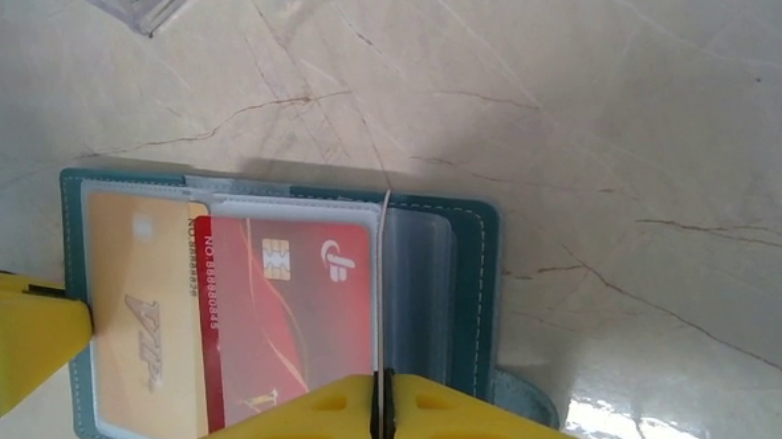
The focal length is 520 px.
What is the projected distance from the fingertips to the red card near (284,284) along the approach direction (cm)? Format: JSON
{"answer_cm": 4.9}
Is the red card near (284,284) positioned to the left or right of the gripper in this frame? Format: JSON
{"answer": "left"}
